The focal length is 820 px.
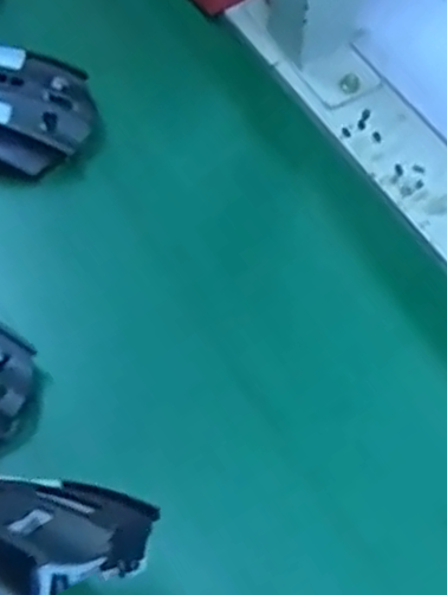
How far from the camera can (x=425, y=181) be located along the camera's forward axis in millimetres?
464

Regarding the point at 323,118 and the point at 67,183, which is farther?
the point at 67,183

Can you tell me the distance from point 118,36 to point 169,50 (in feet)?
0.151

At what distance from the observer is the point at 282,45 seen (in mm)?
495

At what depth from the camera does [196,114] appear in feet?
1.871

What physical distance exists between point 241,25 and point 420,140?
5.63 inches

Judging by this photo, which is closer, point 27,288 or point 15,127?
point 15,127

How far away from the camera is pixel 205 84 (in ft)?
1.857

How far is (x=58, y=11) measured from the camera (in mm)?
605

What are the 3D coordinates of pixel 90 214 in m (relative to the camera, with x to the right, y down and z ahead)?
(-0.095, -0.059, 0.578)

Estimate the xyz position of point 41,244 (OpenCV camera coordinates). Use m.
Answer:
(-0.123, -0.036, 0.544)

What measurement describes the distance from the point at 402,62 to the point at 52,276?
0.262 meters

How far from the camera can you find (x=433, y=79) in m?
0.497

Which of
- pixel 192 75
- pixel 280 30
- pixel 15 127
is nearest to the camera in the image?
pixel 15 127

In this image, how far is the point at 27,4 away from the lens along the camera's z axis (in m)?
0.609

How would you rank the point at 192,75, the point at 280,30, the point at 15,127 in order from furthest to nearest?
the point at 192,75
the point at 280,30
the point at 15,127

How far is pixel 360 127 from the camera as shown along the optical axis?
0.479 m

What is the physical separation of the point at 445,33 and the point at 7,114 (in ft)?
0.902

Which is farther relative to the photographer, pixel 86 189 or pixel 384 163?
pixel 86 189

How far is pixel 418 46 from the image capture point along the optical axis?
510mm

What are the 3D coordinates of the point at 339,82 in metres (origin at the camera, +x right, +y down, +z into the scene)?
(0.068, -0.127, 0.487)

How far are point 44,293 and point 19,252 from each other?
3.5cm
